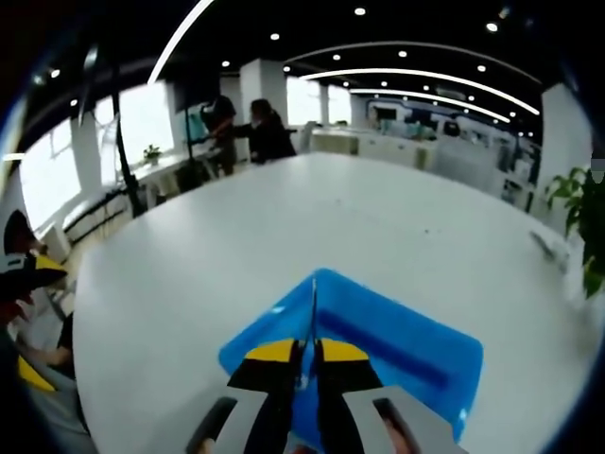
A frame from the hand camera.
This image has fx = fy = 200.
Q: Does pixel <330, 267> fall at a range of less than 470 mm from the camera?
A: Yes
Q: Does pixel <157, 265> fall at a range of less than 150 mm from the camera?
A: No
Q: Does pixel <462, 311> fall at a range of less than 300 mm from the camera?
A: Yes
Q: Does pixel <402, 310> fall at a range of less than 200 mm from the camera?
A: Yes
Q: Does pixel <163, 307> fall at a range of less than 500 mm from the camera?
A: Yes
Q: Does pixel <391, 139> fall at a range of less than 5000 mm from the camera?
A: Yes
